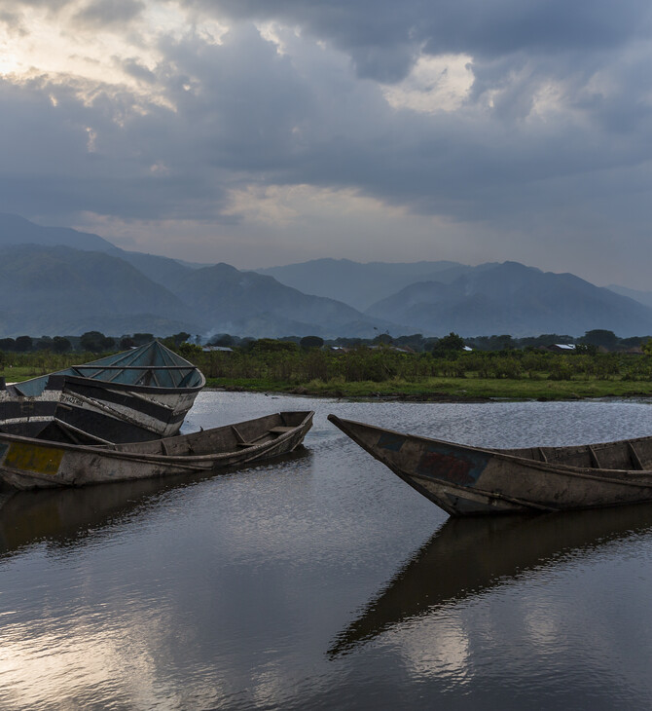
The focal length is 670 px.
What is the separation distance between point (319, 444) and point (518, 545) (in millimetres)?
12813

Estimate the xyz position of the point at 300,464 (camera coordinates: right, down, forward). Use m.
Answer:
(-0.83, 3.50, 21.45)

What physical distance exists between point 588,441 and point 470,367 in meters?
31.0

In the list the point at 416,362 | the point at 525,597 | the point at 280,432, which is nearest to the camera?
the point at 525,597

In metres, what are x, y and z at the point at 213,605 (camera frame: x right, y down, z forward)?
(-1.72, 3.81, 10.16)

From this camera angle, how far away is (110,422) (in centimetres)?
2008

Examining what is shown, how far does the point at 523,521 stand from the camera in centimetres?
1415

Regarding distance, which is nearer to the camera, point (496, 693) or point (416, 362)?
point (496, 693)

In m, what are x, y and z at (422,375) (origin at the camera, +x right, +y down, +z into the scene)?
(7.54, 1.55, 51.84)

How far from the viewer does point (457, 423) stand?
1210 inches

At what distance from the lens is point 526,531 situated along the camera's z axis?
1367 cm

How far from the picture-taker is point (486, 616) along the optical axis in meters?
9.73

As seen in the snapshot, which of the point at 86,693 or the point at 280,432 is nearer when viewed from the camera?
the point at 86,693

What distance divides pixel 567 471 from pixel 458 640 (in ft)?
21.1

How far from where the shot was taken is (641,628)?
9.38 m

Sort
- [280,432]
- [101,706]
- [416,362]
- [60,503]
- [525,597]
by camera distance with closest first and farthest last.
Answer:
[101,706]
[525,597]
[60,503]
[280,432]
[416,362]

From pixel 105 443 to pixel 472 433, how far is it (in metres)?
14.8

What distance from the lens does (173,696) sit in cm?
764

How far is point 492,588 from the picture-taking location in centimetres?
1080

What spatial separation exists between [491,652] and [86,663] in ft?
17.0

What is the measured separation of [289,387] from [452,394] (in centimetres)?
1230

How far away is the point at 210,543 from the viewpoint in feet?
43.4

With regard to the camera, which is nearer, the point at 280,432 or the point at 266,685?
the point at 266,685
